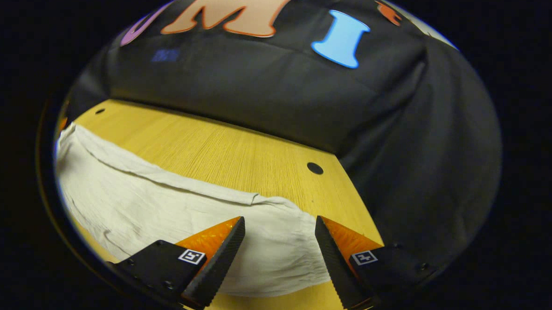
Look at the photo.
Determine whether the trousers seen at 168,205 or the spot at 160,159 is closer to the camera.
the trousers seen at 168,205
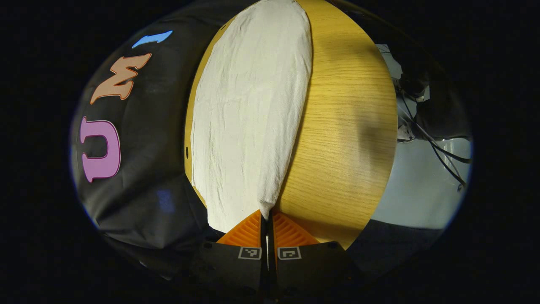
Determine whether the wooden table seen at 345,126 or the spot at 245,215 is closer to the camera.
the wooden table seen at 345,126
